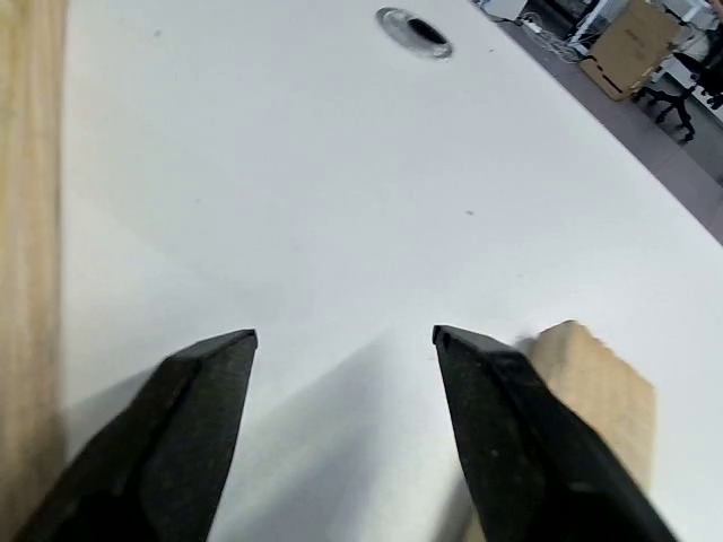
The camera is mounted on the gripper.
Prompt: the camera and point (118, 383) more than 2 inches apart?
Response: Yes.

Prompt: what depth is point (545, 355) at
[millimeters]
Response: 144 millimeters.

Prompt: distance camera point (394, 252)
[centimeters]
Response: 16.0 centimeters.

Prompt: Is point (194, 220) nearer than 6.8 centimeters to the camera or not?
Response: No.

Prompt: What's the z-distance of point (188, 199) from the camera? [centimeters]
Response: 13.4 centimeters.

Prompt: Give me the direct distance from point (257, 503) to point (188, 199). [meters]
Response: 0.110 meters.

